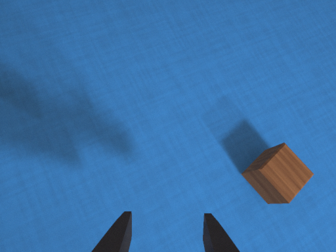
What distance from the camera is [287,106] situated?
0.906 feet

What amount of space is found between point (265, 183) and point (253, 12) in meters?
0.199

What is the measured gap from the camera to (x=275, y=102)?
275 mm

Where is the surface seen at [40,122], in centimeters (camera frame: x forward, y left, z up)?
(22.8, 10.9, 0.3)

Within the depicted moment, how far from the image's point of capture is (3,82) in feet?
0.764

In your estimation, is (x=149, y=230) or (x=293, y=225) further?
(x=293, y=225)

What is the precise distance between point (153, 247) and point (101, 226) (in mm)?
45

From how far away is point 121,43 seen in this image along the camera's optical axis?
0.867 ft

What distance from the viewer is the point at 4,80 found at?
0.766ft

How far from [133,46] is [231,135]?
0.130 m

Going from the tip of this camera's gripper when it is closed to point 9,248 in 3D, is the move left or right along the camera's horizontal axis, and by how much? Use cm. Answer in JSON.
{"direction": "left", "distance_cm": 11.8}

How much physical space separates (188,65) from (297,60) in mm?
127

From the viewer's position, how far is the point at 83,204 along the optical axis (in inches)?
8.47

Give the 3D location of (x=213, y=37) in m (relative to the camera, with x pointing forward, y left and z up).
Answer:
(0.285, -0.048, 0.095)

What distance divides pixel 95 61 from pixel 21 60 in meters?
0.066

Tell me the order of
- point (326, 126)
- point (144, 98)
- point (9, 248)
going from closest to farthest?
1. point (9, 248)
2. point (144, 98)
3. point (326, 126)

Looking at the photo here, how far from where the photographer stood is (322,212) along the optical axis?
0.816 ft

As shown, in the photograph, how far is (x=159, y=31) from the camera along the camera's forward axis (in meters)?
0.276

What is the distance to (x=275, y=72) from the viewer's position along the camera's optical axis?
0.939 feet

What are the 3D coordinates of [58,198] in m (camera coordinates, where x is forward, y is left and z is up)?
(0.213, 0.088, -0.058)

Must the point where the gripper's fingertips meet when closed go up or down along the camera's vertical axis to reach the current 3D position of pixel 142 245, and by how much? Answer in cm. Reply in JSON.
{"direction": "down", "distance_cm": 3.7}

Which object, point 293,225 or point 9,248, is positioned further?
point 293,225

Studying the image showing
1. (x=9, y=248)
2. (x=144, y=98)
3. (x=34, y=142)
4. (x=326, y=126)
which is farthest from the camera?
(x=326, y=126)

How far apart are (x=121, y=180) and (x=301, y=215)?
167mm

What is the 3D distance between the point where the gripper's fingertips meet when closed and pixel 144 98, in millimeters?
128

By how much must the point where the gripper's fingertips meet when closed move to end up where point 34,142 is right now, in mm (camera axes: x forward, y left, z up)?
(63, 111, 45)

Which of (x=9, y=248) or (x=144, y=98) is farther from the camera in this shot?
(x=144, y=98)
